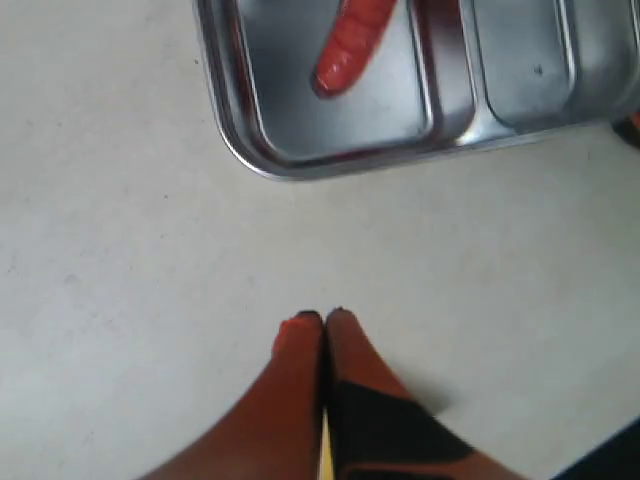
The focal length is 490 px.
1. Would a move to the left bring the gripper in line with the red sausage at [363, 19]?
no
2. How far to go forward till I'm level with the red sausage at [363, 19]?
~18.0 centimeters
